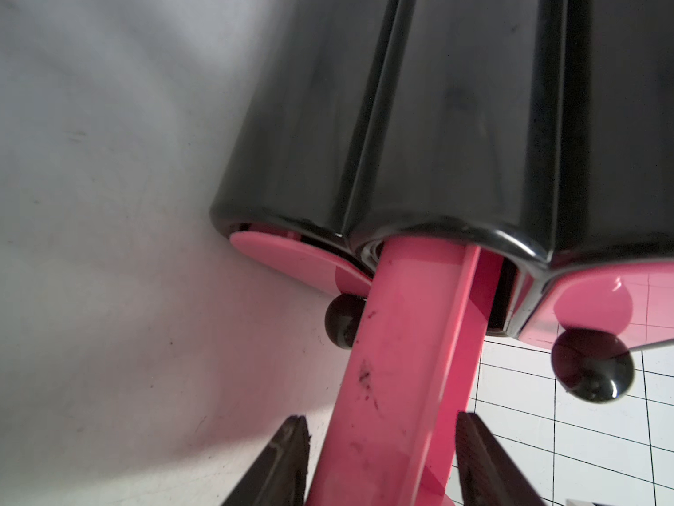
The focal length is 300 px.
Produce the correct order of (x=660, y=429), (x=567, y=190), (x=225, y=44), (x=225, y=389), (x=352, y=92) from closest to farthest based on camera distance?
(x=567, y=190)
(x=352, y=92)
(x=225, y=44)
(x=225, y=389)
(x=660, y=429)

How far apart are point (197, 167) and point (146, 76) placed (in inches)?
1.10

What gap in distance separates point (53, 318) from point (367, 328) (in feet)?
0.27

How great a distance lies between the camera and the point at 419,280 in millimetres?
75

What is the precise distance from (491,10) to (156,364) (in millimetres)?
147

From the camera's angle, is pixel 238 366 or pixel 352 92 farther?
pixel 238 366

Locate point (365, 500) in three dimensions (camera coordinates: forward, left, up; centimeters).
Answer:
(6.9, -0.7, -5.5)

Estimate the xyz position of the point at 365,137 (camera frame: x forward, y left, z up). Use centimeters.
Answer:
(8.7, -0.9, 3.1)

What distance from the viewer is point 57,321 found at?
8.7cm

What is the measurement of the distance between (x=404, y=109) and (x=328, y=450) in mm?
85

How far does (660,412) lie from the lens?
0.54m

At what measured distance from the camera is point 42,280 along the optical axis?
84mm

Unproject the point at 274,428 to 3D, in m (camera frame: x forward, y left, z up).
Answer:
(0.176, 0.035, -0.095)

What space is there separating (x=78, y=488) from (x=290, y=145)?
0.11 meters

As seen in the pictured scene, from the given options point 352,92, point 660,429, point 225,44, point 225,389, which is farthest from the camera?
point 660,429

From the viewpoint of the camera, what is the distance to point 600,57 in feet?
0.22

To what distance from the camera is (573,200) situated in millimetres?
65

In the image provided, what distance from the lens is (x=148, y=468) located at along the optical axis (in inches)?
4.49

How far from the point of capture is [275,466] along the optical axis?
71 mm

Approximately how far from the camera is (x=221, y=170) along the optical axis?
123 millimetres

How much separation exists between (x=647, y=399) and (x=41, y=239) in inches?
36.18

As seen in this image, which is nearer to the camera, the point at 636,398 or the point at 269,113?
the point at 269,113
